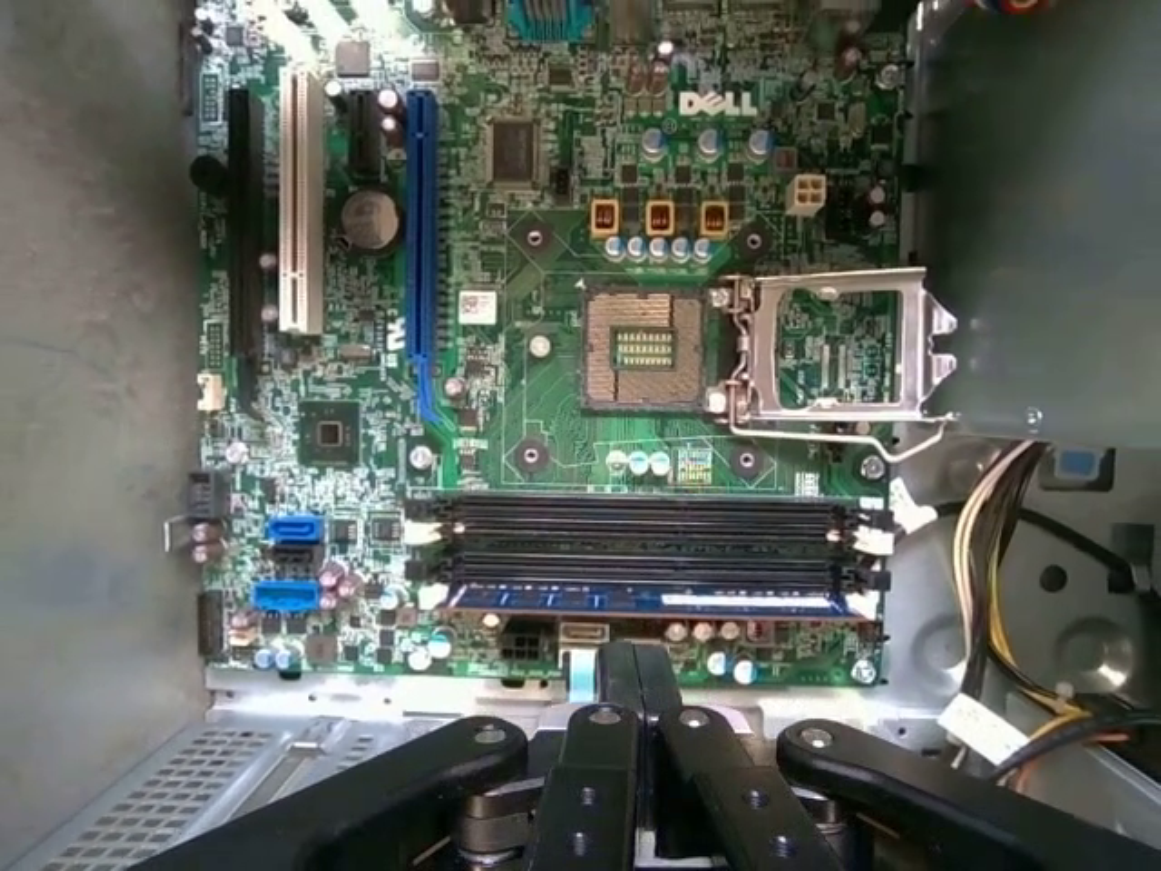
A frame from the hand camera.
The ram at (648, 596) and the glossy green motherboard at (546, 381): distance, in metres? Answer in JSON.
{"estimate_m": 0.080}
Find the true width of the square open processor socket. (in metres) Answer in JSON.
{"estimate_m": 0.040}
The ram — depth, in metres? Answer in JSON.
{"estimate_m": 0.236}
